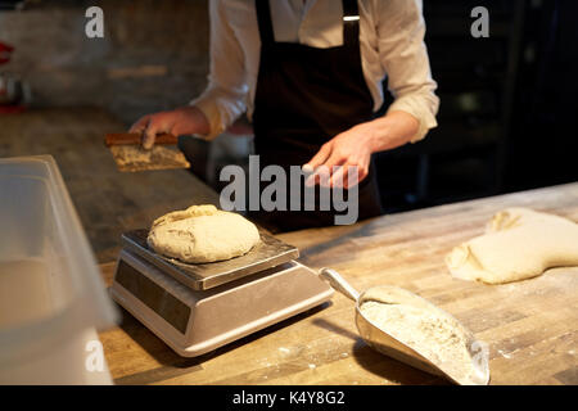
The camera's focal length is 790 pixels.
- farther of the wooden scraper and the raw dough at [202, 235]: the wooden scraper
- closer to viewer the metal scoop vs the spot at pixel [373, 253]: the metal scoop
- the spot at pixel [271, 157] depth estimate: 1.86 m
